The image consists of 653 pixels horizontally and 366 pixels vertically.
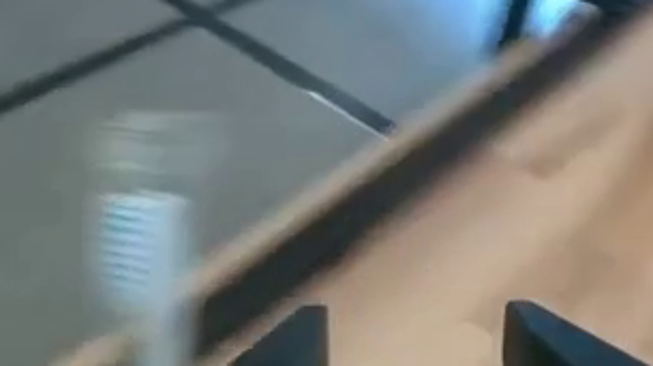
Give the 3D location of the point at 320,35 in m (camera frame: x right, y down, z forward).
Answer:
(-0.018, -0.458, 2.178)

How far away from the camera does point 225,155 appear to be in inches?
69.19

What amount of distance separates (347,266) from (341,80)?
168.9 centimetres

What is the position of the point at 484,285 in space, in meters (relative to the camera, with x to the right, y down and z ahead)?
(0.081, 0.052, 0.347)

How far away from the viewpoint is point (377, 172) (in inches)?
15.07

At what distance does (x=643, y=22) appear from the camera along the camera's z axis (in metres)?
0.546

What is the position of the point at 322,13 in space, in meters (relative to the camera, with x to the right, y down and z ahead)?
(-0.012, -0.548, 2.277)

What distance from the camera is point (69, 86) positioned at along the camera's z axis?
1.948 meters

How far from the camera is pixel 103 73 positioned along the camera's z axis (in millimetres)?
1996

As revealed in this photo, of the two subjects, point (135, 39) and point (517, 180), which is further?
point (135, 39)

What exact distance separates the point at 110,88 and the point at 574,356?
1985mm

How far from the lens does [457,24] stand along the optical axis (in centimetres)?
226.6

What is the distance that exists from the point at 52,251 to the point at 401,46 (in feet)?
3.896

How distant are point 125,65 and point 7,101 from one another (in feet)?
1.084

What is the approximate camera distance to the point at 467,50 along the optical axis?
2.159 meters

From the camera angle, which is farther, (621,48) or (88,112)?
(88,112)

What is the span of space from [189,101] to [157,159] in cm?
24.3

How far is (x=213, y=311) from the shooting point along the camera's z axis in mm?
312

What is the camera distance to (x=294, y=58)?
6.832ft

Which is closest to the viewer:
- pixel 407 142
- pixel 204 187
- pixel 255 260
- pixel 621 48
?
pixel 255 260

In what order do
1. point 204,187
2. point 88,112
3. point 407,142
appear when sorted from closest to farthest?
point 407,142 → point 204,187 → point 88,112

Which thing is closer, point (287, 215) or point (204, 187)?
point (287, 215)

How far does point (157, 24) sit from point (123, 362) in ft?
6.687
